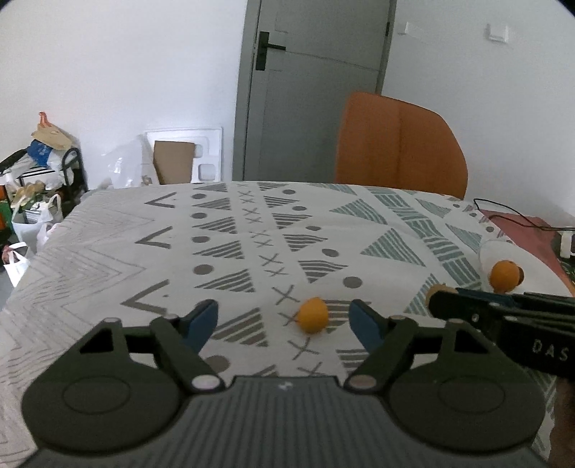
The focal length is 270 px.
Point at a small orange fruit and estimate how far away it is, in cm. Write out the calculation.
Position in the image: (312, 319)
Edges: (299, 325), (327, 306)
Apparent span = √((327 - 299)² + (325 - 306)²) = 34 px
Physical span ≈ 2.5 cm
Distance from the camera = focal length · physical span / apparent span = 270 · 2.5 / 34 = 19.9 cm
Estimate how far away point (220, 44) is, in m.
1.124
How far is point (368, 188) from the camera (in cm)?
43.0
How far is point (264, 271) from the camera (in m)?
0.235
